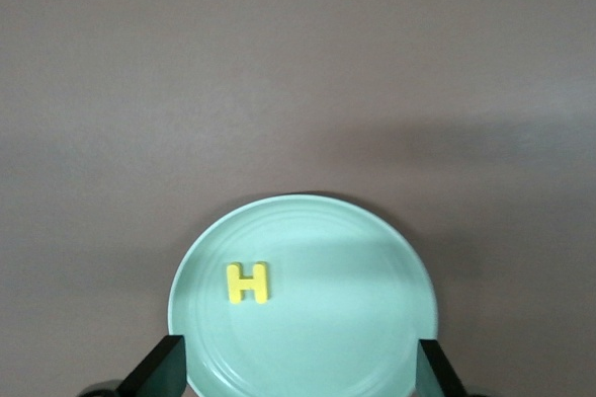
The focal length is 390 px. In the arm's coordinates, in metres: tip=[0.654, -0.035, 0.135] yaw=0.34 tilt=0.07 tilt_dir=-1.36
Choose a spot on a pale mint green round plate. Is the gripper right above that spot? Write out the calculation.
Pale mint green round plate: pixel (384, 369)
Going straight down, the gripper lands at: (315, 262)
Offset right in the image ~ 0.052 m
Offset up in the image ~ -0.089 m
Image right, in the arm's axes = (cos(yaw), sin(yaw)) = (cos(0.34), sin(0.34)) = (0.943, 0.333)
Image up, in the arm's axes = (-sin(yaw), cos(yaw)) = (-0.333, 0.943)
Move = offset right * image right + offset up * image up = 0.052 * (0.943, 0.333) + (-0.089) * (-0.333, 0.943) = (0.079, -0.067) m
Target = tip + move = (0.654, -0.035) + (0.079, -0.067) = (0.733, -0.102) m
Length of the move = sqrt(0.079**2 + (-0.067)**2) = 0.104 m
Lined up (within 0.02 m)? 0.104 >= 0.02, so no
